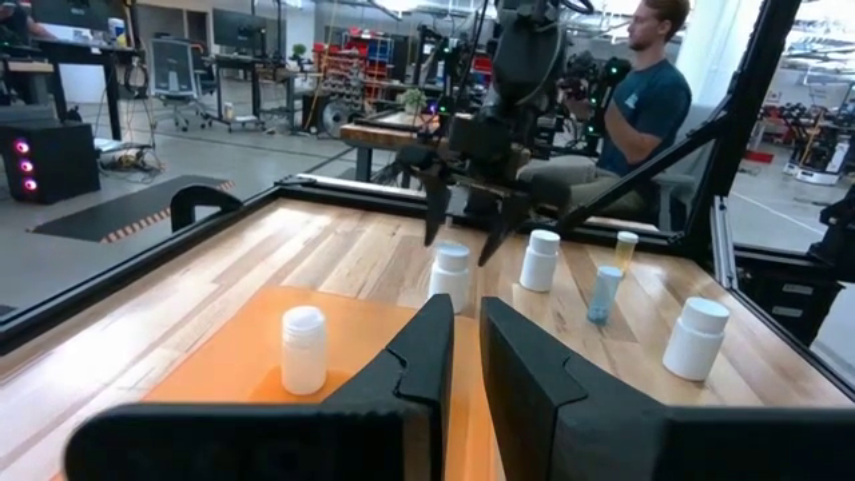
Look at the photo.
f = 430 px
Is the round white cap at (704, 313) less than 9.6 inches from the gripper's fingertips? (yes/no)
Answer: No
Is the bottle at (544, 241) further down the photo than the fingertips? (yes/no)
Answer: No
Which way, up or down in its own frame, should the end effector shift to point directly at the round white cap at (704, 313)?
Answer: Down
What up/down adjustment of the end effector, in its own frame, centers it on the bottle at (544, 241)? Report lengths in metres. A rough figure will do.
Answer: Down by 0.12 metres
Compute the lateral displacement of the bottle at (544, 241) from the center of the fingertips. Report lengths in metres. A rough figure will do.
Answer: Right by 0.13 metres
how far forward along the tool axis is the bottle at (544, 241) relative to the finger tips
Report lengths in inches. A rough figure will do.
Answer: 16 inches
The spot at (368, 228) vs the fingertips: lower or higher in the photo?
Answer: Higher
